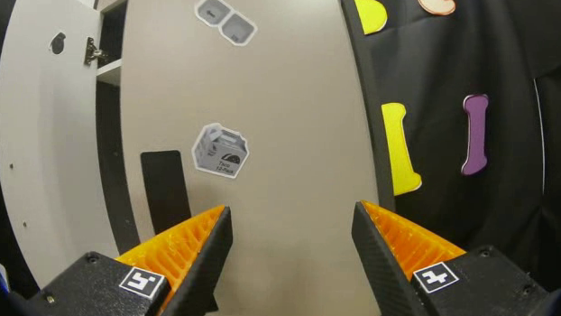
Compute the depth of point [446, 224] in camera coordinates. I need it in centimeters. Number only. 83.2
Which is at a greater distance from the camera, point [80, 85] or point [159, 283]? point [80, 85]
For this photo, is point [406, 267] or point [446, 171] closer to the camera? point [406, 267]
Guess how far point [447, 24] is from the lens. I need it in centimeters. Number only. 70.0
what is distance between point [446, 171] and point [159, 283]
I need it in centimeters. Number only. 94.1
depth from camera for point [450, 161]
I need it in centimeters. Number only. 79.1
